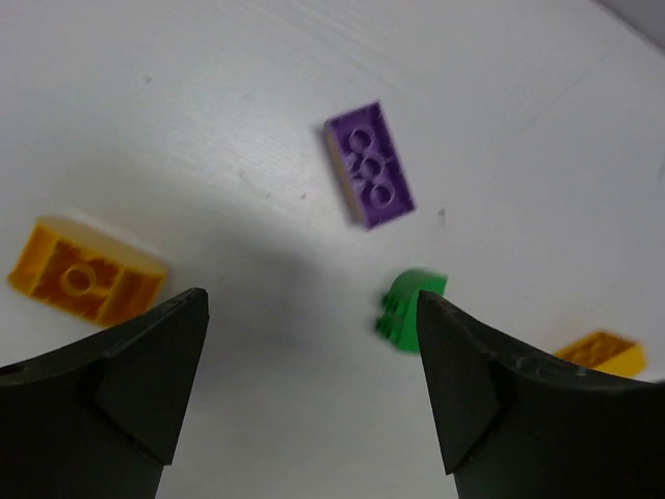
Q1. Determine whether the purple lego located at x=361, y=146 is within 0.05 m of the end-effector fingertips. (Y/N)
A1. N

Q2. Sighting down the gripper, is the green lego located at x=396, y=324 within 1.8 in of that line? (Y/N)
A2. N

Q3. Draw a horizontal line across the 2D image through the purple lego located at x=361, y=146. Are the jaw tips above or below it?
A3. below

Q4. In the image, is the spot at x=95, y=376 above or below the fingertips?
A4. below

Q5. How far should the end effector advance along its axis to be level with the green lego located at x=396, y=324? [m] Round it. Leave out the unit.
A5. 0.04

